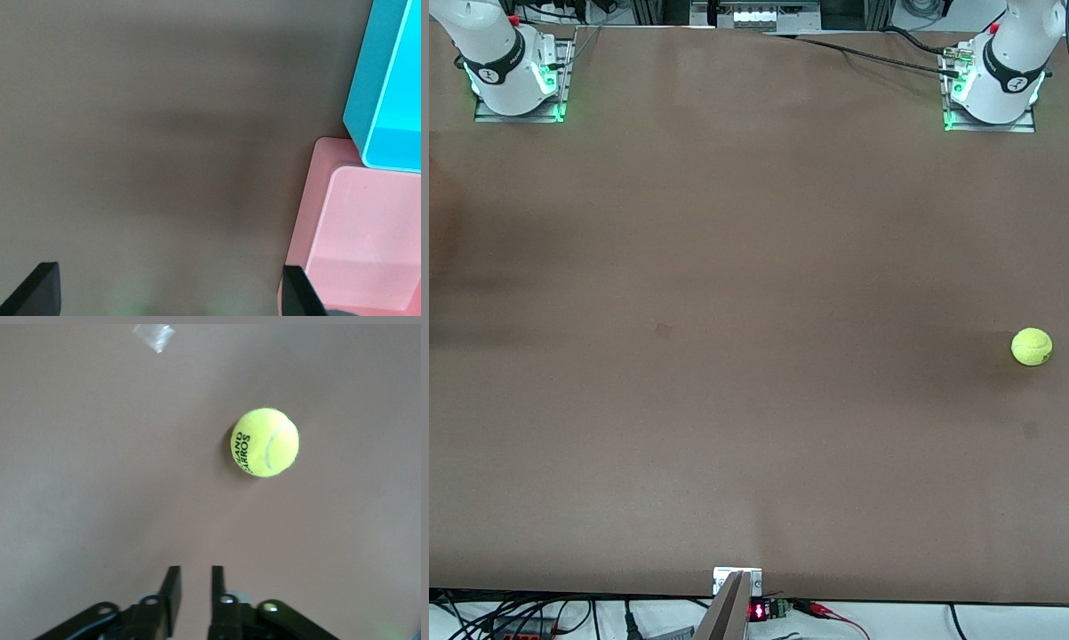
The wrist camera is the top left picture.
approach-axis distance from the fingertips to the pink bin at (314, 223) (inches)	11.6
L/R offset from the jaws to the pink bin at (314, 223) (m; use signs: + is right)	0.155
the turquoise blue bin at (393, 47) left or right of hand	right
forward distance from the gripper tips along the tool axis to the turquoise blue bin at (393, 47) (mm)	212
